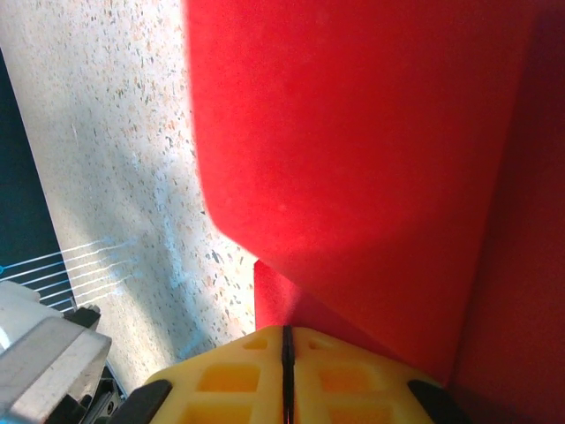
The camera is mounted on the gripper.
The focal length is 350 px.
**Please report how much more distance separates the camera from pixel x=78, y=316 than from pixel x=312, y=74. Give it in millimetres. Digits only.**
64

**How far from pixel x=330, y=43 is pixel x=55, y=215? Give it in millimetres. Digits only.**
538

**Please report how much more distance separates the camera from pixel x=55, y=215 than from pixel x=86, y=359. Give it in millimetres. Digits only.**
376

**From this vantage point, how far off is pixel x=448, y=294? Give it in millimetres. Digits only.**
58

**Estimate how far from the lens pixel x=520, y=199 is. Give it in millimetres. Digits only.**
46

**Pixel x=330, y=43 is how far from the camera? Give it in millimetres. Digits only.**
61

